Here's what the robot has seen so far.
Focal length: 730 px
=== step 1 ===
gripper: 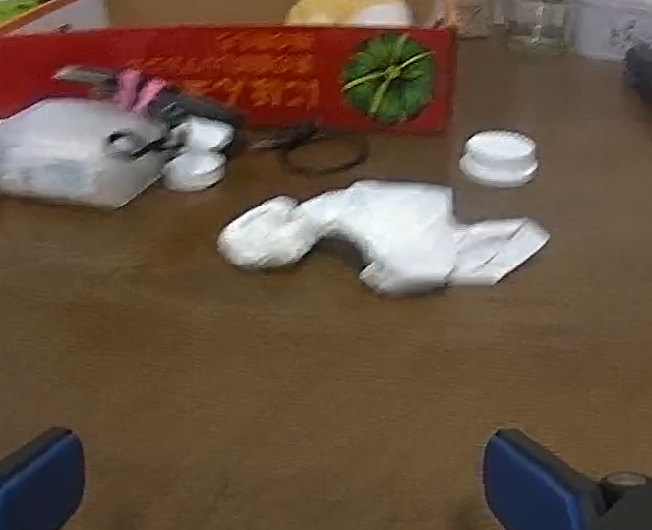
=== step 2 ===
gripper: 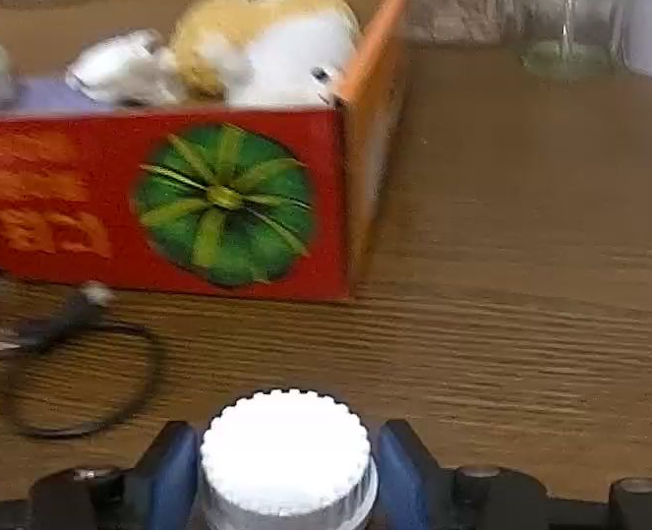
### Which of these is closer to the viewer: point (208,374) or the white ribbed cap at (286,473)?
The white ribbed cap at (286,473) is the nearer one.

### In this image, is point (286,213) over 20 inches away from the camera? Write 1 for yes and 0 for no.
0

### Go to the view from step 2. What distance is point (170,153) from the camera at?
It's about 8.3 inches away.

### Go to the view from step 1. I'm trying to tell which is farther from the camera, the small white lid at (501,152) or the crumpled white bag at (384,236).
The small white lid is the farther one.

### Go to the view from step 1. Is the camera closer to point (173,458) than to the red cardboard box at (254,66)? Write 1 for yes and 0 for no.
1

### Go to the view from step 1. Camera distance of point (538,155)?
Estimated at 16.6 inches.

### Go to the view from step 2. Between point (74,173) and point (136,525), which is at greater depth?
That's point (74,173).

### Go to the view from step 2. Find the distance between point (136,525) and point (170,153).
Just about 5.6 inches.

